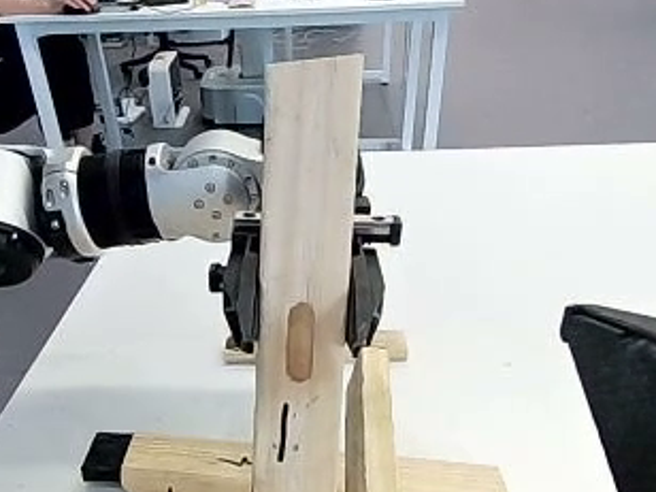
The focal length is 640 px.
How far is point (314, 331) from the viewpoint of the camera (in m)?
0.247

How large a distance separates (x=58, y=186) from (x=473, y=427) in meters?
0.285

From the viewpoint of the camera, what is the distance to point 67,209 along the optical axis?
0.369 m

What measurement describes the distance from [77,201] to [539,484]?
304mm

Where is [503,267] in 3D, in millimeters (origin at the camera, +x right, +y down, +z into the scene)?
(144, 19, 553)

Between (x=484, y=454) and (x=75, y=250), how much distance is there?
27.1 centimetres

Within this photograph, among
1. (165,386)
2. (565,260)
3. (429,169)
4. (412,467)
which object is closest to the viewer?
(412,467)

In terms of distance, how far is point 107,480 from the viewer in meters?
0.349

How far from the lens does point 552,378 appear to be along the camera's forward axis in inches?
16.97

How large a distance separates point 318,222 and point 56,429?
260 mm

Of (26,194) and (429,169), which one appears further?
(429,169)

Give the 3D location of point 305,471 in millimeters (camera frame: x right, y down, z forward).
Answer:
(-9, 92, 259)

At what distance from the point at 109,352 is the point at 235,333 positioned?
24.5cm

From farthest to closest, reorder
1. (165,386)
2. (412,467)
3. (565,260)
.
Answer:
1. (565,260)
2. (165,386)
3. (412,467)

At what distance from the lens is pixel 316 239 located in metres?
0.240

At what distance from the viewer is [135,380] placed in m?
0.435

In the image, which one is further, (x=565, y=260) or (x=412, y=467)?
(x=565, y=260)

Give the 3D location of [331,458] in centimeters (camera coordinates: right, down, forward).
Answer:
(0.1, 8.7, 25.8)

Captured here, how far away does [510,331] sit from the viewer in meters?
0.477

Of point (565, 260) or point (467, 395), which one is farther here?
point (565, 260)

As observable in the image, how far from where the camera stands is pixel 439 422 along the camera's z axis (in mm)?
397

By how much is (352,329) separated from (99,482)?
204 millimetres

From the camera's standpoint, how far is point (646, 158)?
733 mm
